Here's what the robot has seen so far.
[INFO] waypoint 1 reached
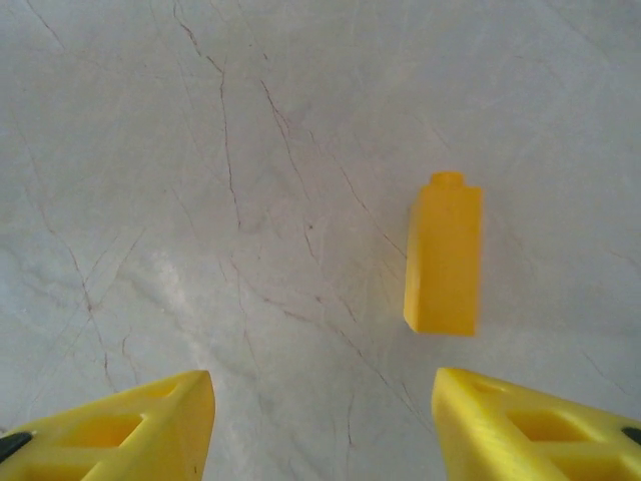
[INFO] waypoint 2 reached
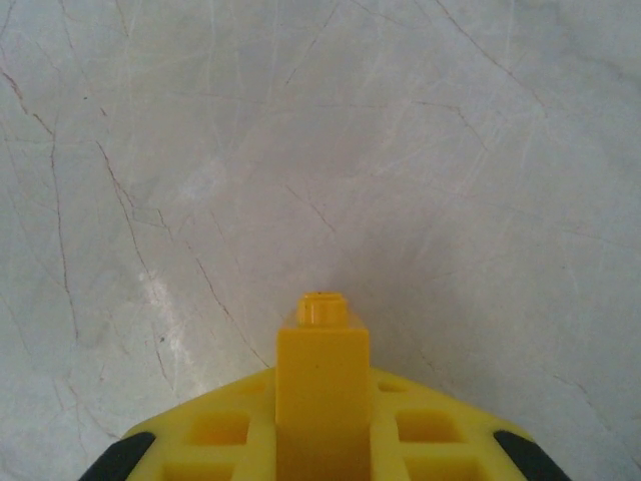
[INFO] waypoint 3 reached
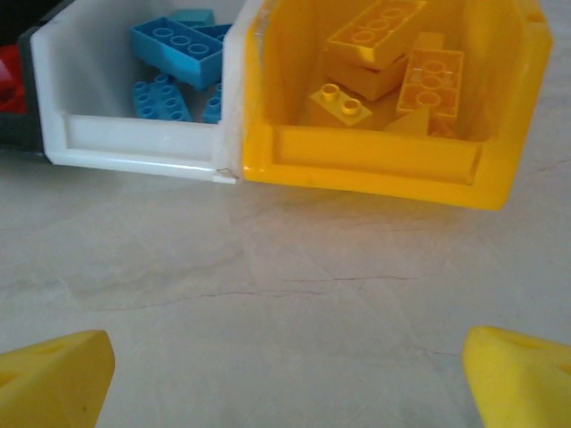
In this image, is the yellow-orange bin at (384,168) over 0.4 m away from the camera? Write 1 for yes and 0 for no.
0
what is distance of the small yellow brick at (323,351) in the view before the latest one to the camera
Roughly 0.066 m
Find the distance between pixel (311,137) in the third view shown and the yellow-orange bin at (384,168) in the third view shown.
Roughly 0.035 m
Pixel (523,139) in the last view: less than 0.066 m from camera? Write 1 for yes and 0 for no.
0
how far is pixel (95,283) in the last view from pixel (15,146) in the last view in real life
Roughly 0.100 m
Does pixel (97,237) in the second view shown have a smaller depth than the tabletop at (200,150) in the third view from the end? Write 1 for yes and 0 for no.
1
